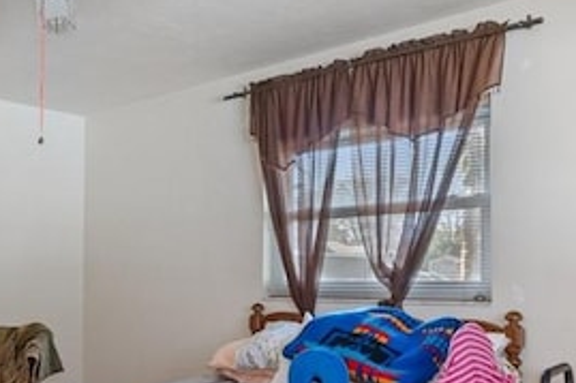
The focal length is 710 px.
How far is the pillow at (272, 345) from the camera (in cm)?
348.9
